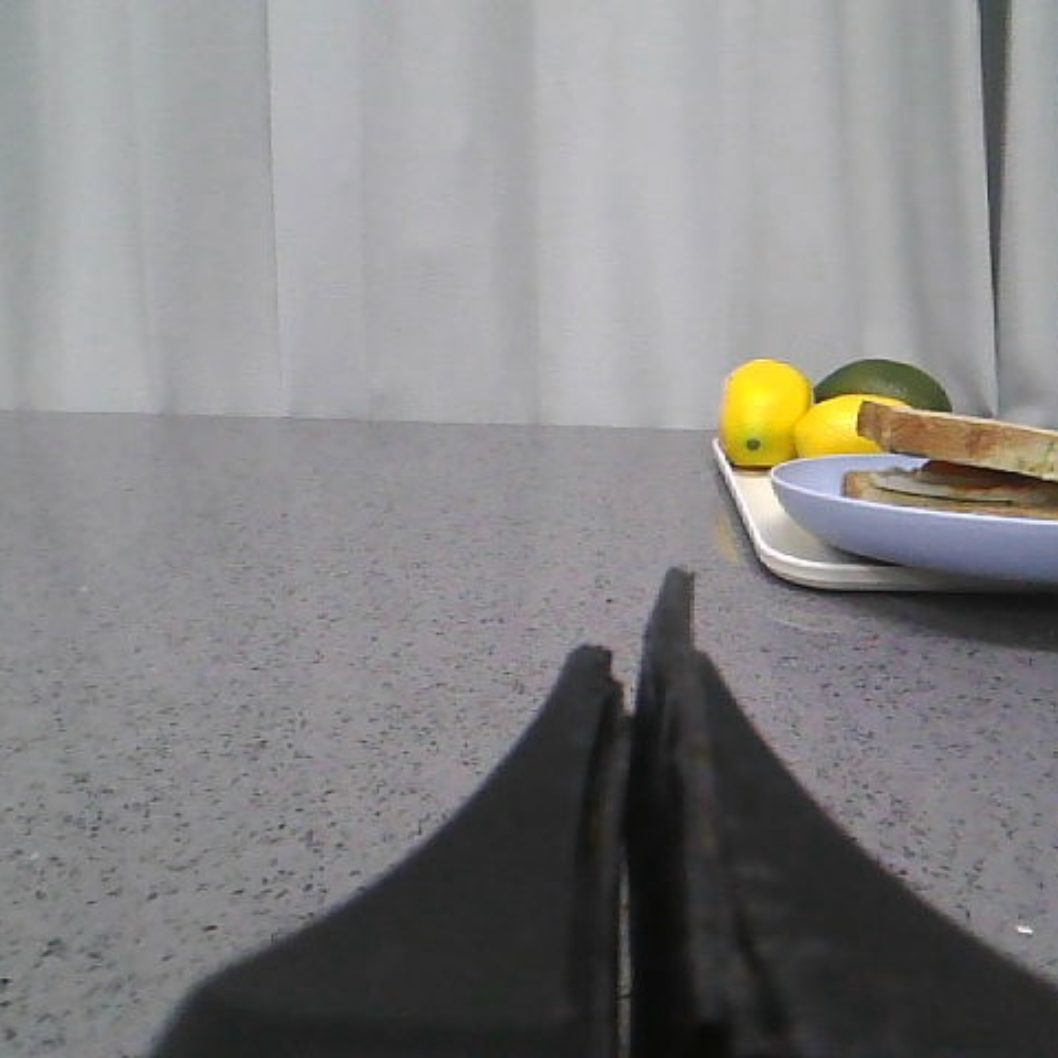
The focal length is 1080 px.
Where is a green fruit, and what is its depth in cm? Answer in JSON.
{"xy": [909, 384], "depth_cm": 66.8}
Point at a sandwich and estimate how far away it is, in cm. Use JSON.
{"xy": [984, 463], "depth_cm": 46.7}
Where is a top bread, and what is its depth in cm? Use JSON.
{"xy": [1041, 452], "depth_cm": 46.4}
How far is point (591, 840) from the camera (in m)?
0.08
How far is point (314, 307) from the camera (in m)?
0.77
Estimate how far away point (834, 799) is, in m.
0.33
